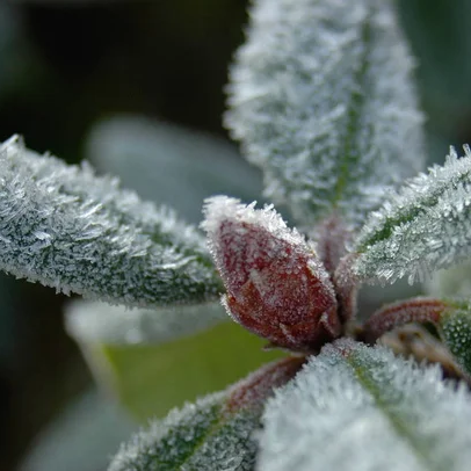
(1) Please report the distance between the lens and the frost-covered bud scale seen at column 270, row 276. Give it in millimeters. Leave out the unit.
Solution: 129
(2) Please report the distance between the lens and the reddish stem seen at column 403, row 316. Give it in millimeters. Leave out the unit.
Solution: 143
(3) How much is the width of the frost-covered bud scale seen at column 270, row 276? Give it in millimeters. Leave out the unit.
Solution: 11
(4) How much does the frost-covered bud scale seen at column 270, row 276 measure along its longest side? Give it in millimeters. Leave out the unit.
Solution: 20
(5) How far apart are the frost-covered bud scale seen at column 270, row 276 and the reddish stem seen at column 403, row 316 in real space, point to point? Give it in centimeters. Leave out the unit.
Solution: 2.2
